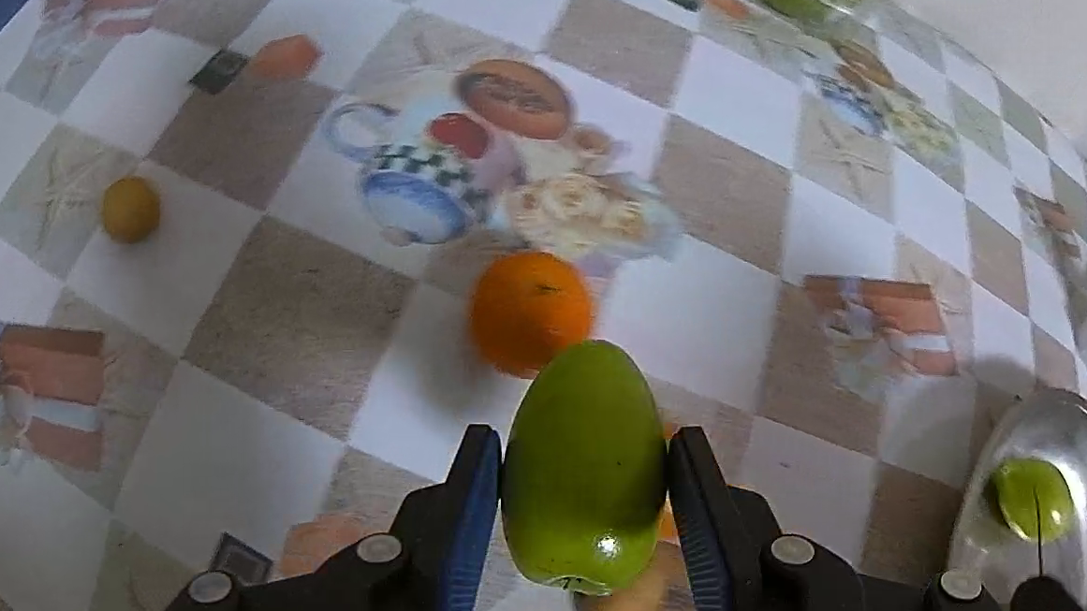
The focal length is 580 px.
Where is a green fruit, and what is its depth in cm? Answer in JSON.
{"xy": [585, 456], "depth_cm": 11.1}
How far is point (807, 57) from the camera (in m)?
0.303
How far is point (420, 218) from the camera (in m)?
0.203
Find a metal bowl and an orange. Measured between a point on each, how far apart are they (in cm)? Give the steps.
Metal bowl: pixel (1053, 426), depth: about 23.0 cm
Orange: pixel (533, 303), depth: about 16.8 cm
Difference across the image: about 28.4 cm
Depth difference = 23.0 - 16.8 = 6.2 cm
Straight-line distance = sqrt(difference across the image^2 + depth difference^2) = sqrt(28.4^2 + 6.2^2) = 29.1 cm
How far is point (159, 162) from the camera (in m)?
0.182
